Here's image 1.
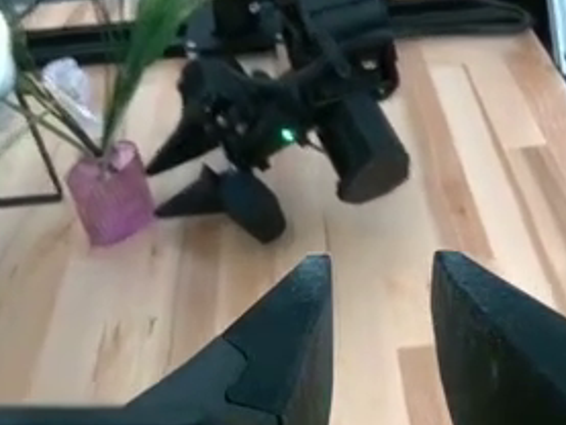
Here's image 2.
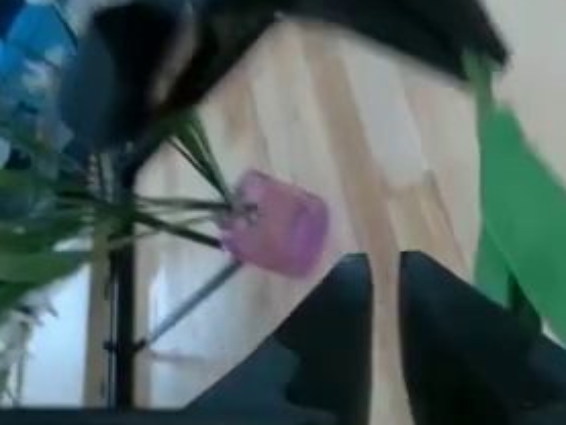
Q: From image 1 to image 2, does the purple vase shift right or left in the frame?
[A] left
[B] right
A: B
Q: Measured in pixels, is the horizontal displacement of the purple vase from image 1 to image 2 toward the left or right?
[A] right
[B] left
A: A
